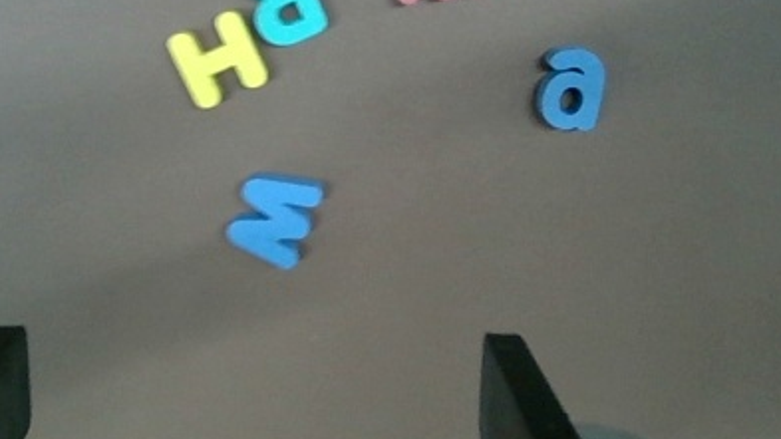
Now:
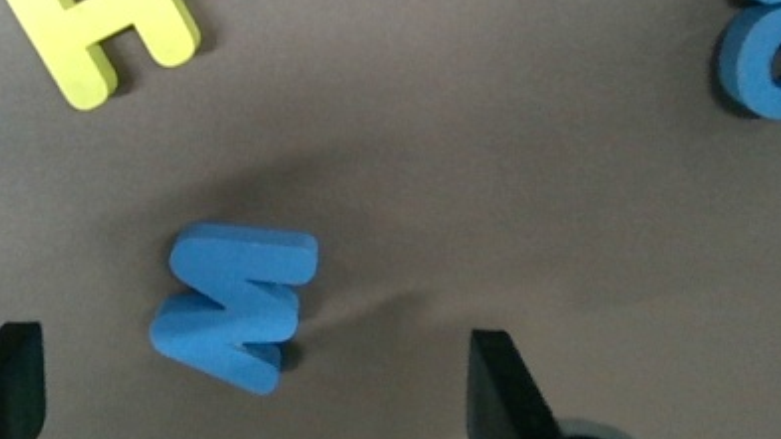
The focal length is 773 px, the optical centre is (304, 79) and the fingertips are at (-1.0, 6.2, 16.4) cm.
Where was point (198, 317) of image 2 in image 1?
[254, 224]
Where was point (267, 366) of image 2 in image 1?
[290, 252]
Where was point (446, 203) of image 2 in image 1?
[391, 166]
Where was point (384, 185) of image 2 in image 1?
[359, 155]
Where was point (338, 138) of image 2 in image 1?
[336, 129]
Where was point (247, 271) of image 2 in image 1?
[283, 199]
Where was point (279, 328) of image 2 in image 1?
[299, 232]
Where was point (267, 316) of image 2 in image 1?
[292, 225]
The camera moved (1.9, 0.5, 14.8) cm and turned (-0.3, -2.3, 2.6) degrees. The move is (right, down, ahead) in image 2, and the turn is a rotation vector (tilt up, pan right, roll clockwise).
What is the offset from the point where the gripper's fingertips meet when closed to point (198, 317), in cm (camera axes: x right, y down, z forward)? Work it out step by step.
Match in image 1: (254, 224)
Lens distortion: small
Without the rotation = (254, 224) rotated by (0.3, 2.3, -2.6) degrees = (292, 221)
Shift in y = 221 - 317 = -96 px
Pixels from centre = 221 - 79 = 142 px
Depth = (focal length * move down - pixels from centre * move ahead) / shift = (773 * 0.5 - 142 * 14.8) / (-96) = (386.5 - 2101.6) / (-96) = -1715.1 / (-96) = 17.9 cm
Right of the camera = (x - centre x) * depth / focal length = (198 - 304) * 17.9 / 773 = -2.5 cm
Down from the camera = (y - centre y) * depth / focal length = (317 - 79) * 17.9 / 773 = 5.5 cm
Offset = (right, down, depth) - fingertips = (-2.5, 5.5, 17.9) - (-1.0, 6.2, 16.4) = (-1.5, -0.7, 1.5) cm
If I closed now, would that point be between the fingertips? maybe
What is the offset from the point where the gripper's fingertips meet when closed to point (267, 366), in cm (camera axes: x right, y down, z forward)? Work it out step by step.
Match in image 1: (290, 252)
Lens distortion: small
Without the rotation = (290, 252) rotated by (0.3, 2.3, -2.6) degrees = (329, 248)
Shift in y = 248 - 366 = -118 px
Pixels from centre = 248 - 79 = 169 px
Depth = (focal length * move down - pixels from centre * move ahead) / shift = (773 * 0.5 - 169 * 14.8) / (-118) = (386.5 - 2501.2) / (-118) = -2114.7 / (-118) = 17.9 cm
Right of the camera = (x - centre x) * depth / focal length = (267 - 304) * 17.9 / 773 = -0.9 cm
Down from the camera = (y - centre y) * depth / focal length = (366 - 79) * 17.9 / 773 = 6.6 cm
Offset = (right, down, depth) - fingertips = (-0.9, 6.6, 17.9) - (-1.0, 6.2, 16.4) = (0.1, 0.4, 1.5) cm
If I closed now, would that point be between the fingertips? maybe
